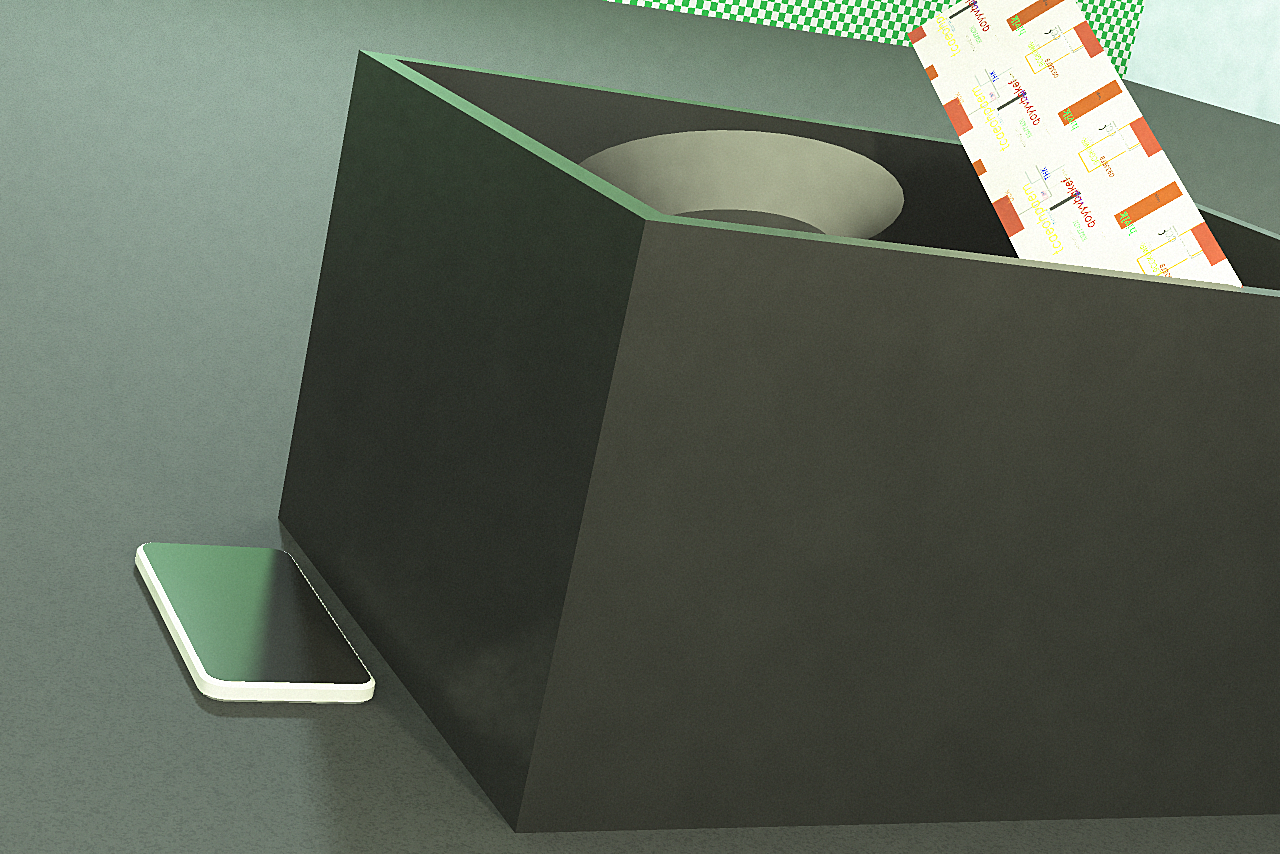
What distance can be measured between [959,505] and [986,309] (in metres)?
0.074

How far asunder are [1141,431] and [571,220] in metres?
0.234

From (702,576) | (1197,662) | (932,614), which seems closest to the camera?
(702,576)

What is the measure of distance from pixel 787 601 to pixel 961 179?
0.387 m

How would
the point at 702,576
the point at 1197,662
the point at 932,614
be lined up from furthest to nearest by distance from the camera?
the point at 1197,662, the point at 932,614, the point at 702,576

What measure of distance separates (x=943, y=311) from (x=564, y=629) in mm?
172

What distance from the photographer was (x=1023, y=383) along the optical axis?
2.554 ft

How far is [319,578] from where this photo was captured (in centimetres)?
94.2

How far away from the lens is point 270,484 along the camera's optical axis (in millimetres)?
1047

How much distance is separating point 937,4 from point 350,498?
3.891 m

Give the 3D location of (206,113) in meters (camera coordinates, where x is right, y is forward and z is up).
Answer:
(-0.402, 2.007, 0.291)

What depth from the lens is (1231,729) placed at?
2.899ft

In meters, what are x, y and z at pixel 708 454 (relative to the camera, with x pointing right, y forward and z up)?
(0.023, 0.732, -0.009)

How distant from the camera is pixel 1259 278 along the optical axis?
0.992 m

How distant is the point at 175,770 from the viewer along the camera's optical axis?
0.742 metres

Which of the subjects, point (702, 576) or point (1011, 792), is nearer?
point (702, 576)

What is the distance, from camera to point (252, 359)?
1.250 meters

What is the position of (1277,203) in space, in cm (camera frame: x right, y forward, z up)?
(93.7, 317.8, 32.8)

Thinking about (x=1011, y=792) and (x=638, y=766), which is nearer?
(x=638, y=766)

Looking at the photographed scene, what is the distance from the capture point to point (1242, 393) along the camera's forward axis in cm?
82.5

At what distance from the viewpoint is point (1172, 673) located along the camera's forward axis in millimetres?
859

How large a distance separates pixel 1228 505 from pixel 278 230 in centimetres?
91.7
